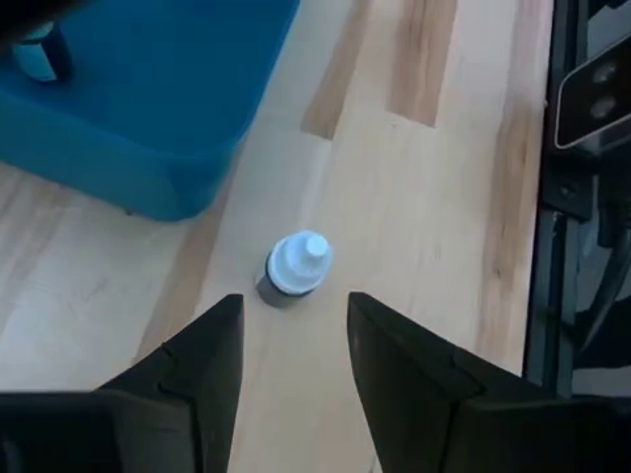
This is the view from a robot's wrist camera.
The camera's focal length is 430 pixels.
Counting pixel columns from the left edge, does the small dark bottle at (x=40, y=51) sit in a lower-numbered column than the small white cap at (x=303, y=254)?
yes
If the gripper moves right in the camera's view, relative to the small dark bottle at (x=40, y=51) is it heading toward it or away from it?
away from it
